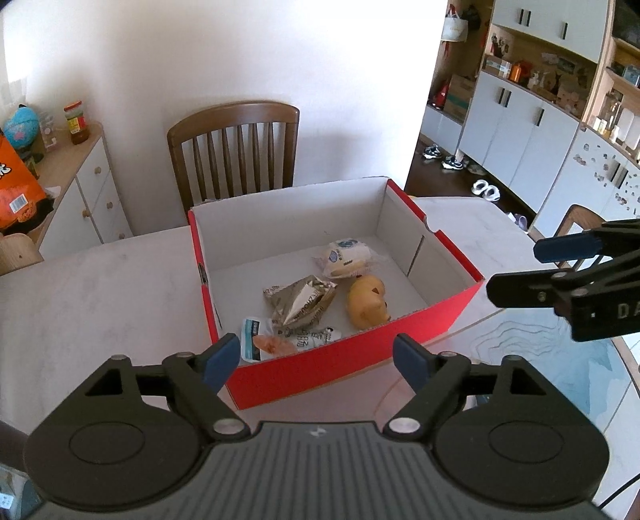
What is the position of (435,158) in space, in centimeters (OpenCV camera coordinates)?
(114.2, -106.0, 260.6)

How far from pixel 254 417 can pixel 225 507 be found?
0.274 metres

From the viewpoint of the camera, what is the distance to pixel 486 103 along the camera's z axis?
1.959 m

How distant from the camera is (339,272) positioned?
0.367 meters

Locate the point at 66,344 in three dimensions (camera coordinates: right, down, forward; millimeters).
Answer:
(-344, 104, 294)

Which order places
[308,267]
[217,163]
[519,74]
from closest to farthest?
1. [308,267]
2. [217,163]
3. [519,74]

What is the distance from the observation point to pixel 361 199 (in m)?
0.424

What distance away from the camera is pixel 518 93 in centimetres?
162.3

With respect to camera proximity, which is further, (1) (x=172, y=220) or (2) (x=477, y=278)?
(1) (x=172, y=220)

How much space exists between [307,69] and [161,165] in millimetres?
626

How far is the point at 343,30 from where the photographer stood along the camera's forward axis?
31.60 inches

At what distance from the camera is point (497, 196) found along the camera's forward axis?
2.160 m

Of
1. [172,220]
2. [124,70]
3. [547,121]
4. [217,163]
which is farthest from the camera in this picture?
[547,121]

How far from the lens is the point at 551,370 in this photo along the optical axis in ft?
1.091

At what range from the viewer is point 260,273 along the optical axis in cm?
41.4

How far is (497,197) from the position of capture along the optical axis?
215.5 centimetres

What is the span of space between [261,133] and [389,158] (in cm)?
62.8

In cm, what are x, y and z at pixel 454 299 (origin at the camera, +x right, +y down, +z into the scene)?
(13.8, 3.1, 28.0)

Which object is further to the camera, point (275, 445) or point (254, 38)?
point (254, 38)

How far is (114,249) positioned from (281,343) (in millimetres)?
335

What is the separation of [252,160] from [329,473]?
1.108 metres

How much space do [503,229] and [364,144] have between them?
814mm

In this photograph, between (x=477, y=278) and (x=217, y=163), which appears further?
(x=217, y=163)
